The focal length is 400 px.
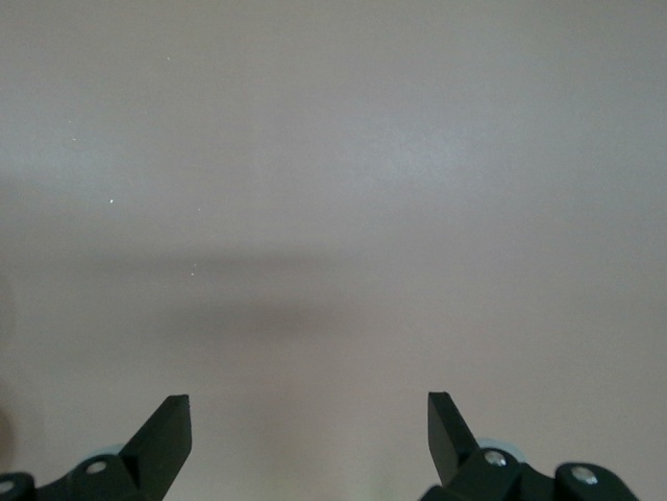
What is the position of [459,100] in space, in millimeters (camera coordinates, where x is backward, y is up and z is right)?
(-559, 211, 171)

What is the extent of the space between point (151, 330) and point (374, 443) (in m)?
0.390

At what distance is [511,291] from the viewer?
1.946 ft

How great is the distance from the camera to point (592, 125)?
21.93 inches

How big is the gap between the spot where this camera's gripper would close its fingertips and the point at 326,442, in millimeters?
530

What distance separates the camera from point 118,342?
626mm

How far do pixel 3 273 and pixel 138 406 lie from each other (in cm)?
29.1

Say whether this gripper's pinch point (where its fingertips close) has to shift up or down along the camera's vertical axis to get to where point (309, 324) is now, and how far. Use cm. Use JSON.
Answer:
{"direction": "down", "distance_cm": 4.9}

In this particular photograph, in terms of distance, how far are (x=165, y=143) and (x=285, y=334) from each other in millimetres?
331

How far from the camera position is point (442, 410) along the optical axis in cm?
13.2

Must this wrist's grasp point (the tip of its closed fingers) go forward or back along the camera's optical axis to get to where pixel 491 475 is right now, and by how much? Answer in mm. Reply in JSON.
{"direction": "back", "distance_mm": 66}

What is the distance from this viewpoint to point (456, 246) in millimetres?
587

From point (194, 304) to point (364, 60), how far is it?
433 mm

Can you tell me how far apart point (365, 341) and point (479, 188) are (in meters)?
0.280

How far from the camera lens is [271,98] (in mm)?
568

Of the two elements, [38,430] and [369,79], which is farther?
[38,430]

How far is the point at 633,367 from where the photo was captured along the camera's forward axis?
60.3cm

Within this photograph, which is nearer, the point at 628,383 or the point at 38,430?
the point at 628,383

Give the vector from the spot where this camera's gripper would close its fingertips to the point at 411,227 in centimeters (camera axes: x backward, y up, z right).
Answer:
(-42.2, 9.6, 11.9)

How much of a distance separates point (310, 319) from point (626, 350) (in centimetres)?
47.8

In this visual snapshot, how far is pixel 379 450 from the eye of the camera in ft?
2.082

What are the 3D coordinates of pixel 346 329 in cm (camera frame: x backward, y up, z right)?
(-61.0, -11.6, 1.6)

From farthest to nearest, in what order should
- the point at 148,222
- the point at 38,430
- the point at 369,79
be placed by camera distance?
the point at 38,430, the point at 148,222, the point at 369,79

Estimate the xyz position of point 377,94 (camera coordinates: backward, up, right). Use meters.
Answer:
(-0.562, 0.220, 0.058)

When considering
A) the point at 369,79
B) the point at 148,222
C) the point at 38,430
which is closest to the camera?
the point at 369,79

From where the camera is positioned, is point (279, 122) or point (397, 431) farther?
point (397, 431)

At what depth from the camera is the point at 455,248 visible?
587mm
